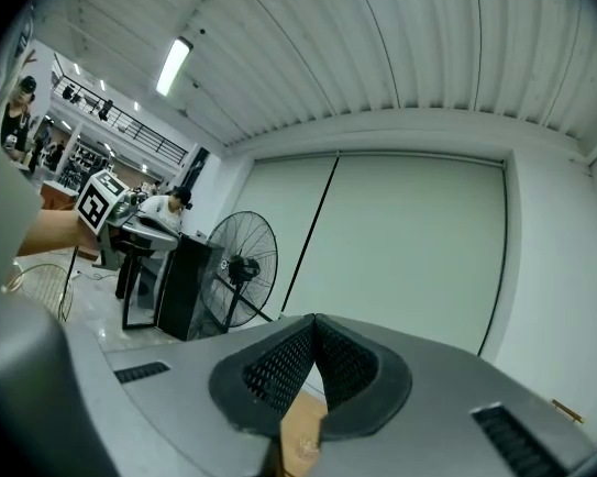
Q: I want to know how far the spot at column 460, row 186 is from the camera. Measure in metres.
A: Roughly 0.98 m.
Q: Say the depth of the spot at column 324, row 224. Measure in metres.
A: 1.65 m, roughly.
Q: Can you tell how far the spot at column 409, row 301 is from the camera? Measure in metres.
A: The spot at column 409, row 301 sits about 1.04 m away.
Q: Looking at this photo, is the spot at column 318, row 229 or the spot at column 228, row 161 farther from where the picture was taken?
A: The spot at column 228, row 161 is further.
Q: Depth reading at the spot at column 250, row 126? Measure in metres.
A: 2.44 m from the camera.
Q: How far into the scene is the spot at column 263, row 155, counting from the camera? Measure in metres.
A: I'd estimate 2.65 m.
Q: From the spot at column 409, row 301, how far is the spot at column 263, row 155? Measure in metres.
A: About 2.87 m.
